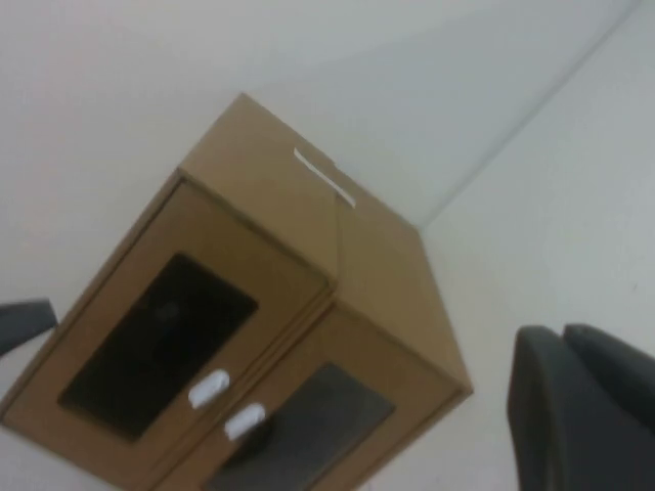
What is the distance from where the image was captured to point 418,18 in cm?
65.0

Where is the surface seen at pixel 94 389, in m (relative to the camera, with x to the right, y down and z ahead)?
(-0.182, 0.111, 0.506)

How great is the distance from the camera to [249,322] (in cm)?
47.4

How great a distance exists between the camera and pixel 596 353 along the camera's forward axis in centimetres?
9.5

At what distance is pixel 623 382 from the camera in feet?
0.274

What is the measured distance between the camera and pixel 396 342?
0.472 m

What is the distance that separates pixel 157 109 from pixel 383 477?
43.2 cm

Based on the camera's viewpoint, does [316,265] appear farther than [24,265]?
No

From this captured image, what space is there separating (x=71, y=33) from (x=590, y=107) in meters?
0.525

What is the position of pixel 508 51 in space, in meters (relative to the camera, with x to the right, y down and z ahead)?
(0.205, -0.219, 0.677)

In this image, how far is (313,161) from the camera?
0.672 m

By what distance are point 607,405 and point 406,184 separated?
67.6 centimetres

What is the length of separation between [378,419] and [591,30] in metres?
0.482

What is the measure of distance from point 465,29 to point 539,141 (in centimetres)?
14.5

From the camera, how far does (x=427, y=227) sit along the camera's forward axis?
0.764 metres

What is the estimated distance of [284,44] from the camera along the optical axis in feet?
2.125

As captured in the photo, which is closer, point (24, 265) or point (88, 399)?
point (88, 399)

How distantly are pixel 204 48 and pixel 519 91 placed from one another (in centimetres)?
34.9

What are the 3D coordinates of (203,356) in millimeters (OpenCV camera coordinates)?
(-92, 82, 489)

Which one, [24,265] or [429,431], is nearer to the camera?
[429,431]

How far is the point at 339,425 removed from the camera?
1.672 ft
